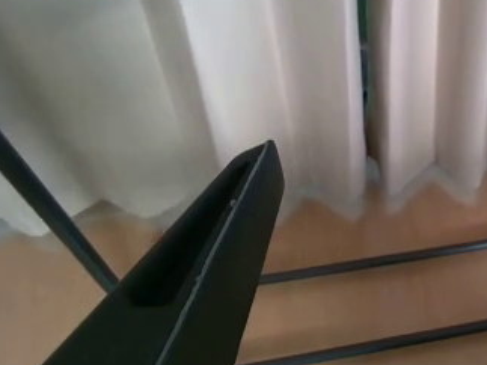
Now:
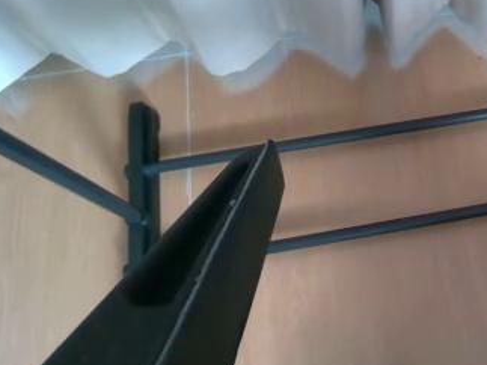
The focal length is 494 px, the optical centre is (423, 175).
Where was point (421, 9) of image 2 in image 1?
[412, 163]
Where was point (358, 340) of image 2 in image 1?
out of view
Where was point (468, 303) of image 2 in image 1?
out of view
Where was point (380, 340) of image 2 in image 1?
out of view
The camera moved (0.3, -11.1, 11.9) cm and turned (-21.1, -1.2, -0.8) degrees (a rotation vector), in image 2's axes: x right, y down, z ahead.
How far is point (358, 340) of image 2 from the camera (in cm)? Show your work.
In image 1: out of view, so can't triangulate
Depth by eye ~ 71.5 cm
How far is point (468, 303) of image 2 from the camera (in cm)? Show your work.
In image 1: out of view, so can't triangulate
Depth by eye ~ 73.6 cm
